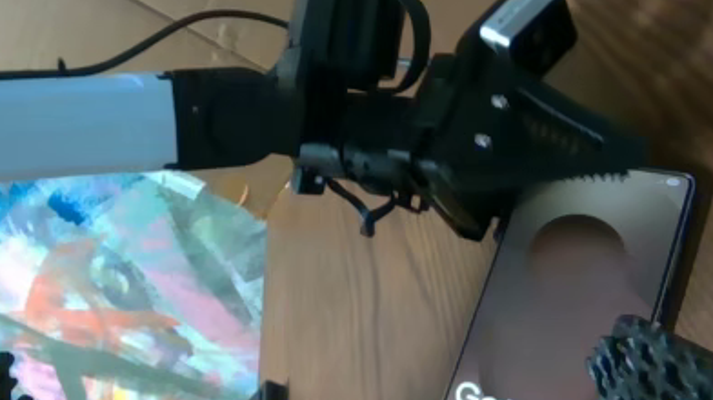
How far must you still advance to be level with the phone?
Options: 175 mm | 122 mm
175 mm
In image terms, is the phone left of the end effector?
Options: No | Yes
No
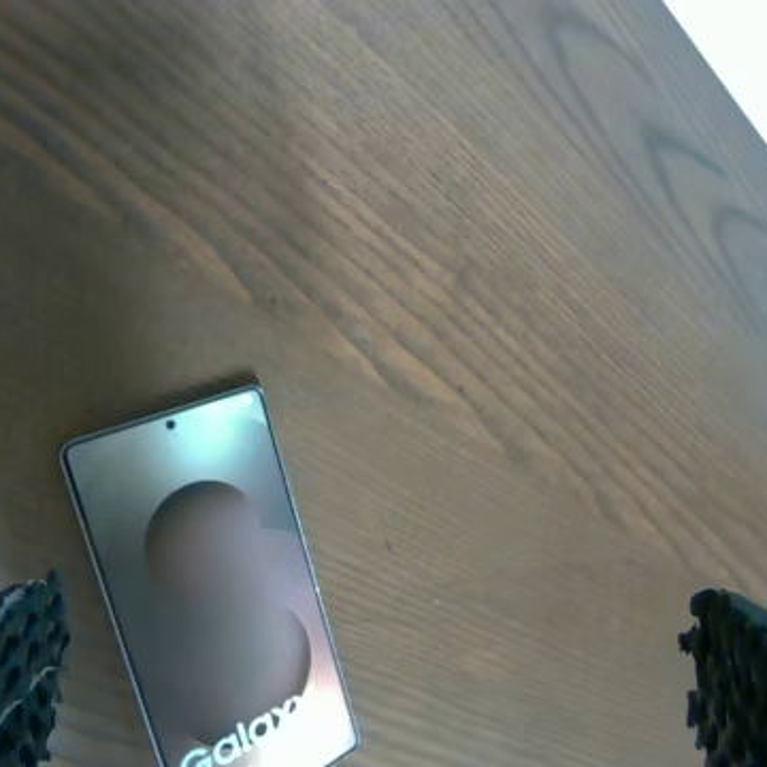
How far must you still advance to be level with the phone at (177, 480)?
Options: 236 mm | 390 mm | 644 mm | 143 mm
143 mm
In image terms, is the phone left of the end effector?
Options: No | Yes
Yes
